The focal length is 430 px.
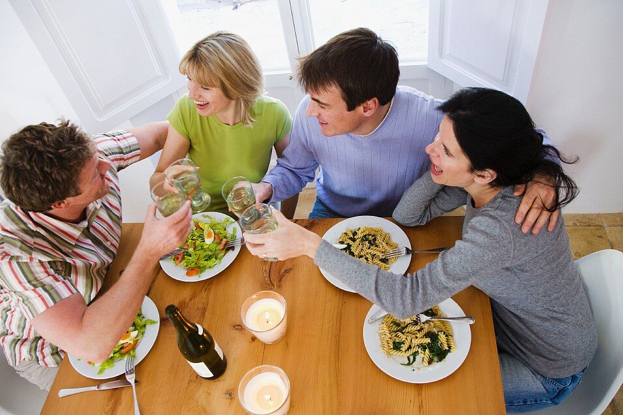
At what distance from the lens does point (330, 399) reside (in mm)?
1119

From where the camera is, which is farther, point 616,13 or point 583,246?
point 583,246

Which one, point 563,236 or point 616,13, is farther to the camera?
point 616,13

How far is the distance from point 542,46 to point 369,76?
1076 millimetres

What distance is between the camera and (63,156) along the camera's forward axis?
125cm

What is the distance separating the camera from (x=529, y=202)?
1150 mm

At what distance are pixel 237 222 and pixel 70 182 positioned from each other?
60 cm

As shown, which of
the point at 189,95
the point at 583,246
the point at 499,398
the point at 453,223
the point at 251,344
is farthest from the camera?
the point at 583,246

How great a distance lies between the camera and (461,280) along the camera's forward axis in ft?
3.71

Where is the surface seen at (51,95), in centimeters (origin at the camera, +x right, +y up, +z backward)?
(-149, 64, -250)

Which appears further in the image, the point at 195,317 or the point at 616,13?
the point at 616,13

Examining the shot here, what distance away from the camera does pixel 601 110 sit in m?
2.19

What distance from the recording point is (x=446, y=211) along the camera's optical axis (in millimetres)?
1512

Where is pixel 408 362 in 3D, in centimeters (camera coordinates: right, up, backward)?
(26, -41, -115)

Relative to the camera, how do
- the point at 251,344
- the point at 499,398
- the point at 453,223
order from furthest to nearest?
the point at 453,223 > the point at 251,344 > the point at 499,398

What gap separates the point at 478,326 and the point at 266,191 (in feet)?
3.23

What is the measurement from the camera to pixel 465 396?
3.53 ft

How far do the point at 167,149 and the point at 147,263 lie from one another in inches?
30.8

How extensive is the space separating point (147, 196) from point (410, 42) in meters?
1.99

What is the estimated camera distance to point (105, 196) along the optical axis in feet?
5.33

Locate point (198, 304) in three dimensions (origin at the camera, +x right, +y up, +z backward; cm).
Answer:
(-37, -31, -140)

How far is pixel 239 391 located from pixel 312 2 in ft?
7.80

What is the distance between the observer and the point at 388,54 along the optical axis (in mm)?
1497
